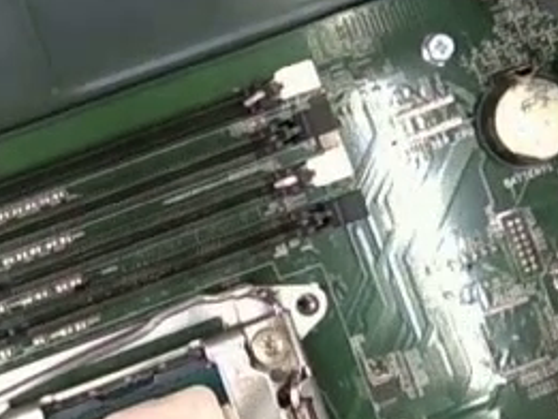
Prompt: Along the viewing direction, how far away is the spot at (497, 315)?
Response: 21.5cm from the camera.

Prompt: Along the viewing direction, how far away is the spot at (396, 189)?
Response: 21.1cm from the camera.

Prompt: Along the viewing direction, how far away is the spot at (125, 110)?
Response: 19.6cm from the camera.

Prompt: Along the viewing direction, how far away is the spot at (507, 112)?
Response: 21.1cm from the camera.

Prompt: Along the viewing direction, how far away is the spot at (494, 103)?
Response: 21.1cm from the camera.

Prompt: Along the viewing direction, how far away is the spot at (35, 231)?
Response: 19.0cm from the camera.

